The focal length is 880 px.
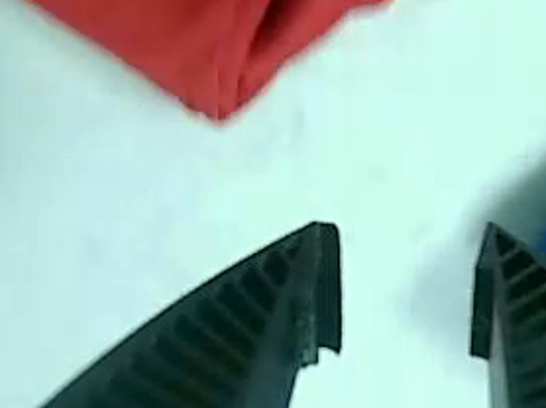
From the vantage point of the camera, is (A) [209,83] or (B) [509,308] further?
(A) [209,83]

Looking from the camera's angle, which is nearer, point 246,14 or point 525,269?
point 525,269

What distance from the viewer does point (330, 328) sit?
13.0 cm

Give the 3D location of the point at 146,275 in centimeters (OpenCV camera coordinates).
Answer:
(-3.4, 1.9, 24.9)

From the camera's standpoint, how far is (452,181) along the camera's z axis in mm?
240

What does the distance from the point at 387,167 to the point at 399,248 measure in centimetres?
2.4

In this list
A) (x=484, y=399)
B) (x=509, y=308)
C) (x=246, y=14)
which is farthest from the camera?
(x=484, y=399)

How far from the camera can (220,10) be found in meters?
0.223

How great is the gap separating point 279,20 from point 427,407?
0.396 feet

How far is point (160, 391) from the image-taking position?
9.9cm

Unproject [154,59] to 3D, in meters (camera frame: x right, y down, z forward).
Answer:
(-0.030, -0.037, 0.228)

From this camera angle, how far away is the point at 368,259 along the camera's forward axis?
247mm

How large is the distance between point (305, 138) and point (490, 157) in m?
0.051

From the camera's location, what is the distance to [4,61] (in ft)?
0.758

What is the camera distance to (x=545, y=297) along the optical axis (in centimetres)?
11.1

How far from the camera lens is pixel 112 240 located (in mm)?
246

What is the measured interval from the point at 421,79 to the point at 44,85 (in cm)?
9.7

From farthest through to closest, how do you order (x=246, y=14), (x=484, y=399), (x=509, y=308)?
(x=484, y=399)
(x=246, y=14)
(x=509, y=308)

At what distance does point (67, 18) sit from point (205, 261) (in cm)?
7.3

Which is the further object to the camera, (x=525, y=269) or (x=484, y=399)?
(x=484, y=399)

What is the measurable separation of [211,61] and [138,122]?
0.026 m

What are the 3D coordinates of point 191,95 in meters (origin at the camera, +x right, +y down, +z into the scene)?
(-0.021, -0.028, 0.230)

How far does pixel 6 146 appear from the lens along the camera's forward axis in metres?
0.238
